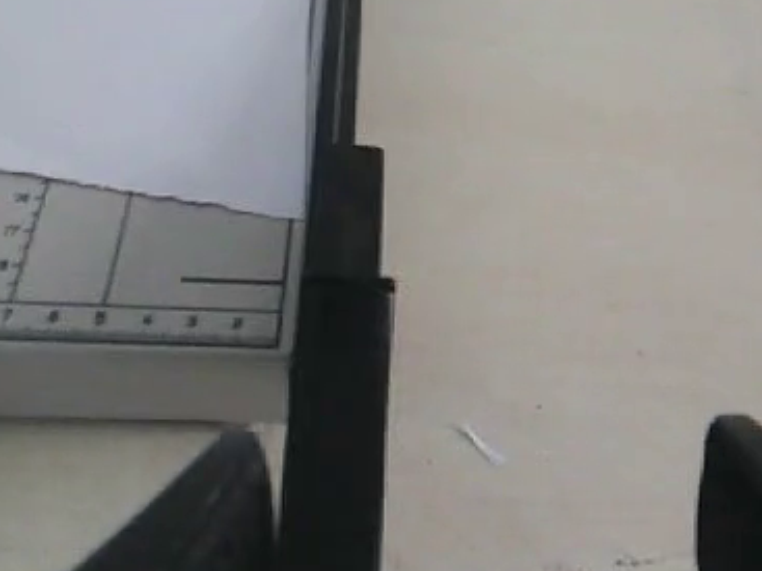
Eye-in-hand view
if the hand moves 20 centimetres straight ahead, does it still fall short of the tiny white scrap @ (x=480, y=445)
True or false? false
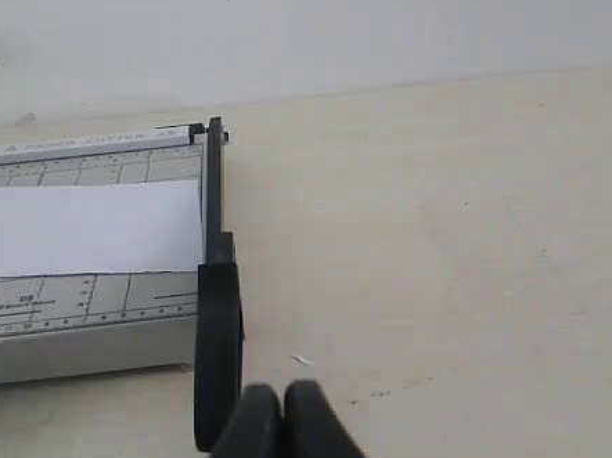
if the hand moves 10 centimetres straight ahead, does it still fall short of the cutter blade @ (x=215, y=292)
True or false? true
